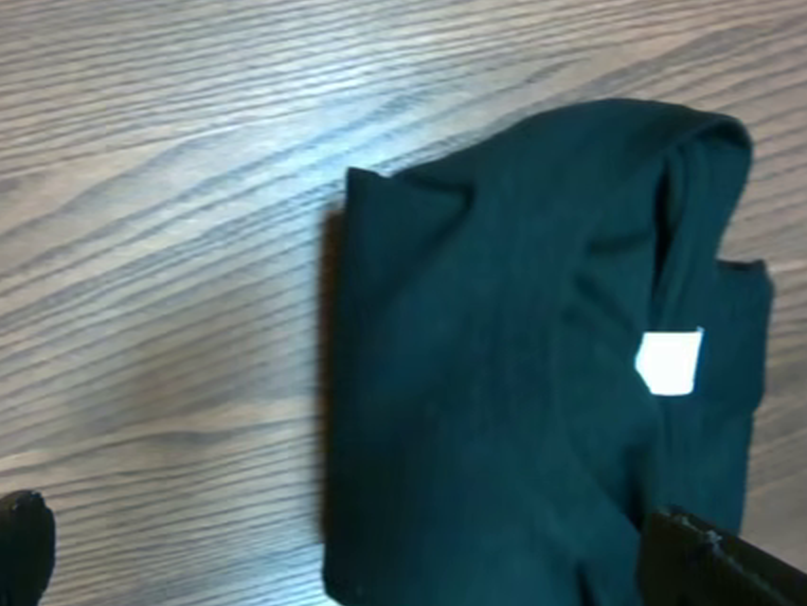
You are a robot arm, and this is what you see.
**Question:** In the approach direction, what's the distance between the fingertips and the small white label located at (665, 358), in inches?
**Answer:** 6.0 in

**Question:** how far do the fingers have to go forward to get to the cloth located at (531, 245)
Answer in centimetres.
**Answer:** 13.6 cm

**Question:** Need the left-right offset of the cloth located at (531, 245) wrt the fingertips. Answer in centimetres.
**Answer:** right 6.5 cm

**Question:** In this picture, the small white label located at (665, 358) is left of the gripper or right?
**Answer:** right

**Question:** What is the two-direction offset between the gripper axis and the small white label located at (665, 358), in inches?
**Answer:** right 5.2 in, then down 2.3 in

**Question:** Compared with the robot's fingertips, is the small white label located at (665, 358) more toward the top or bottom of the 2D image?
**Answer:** top

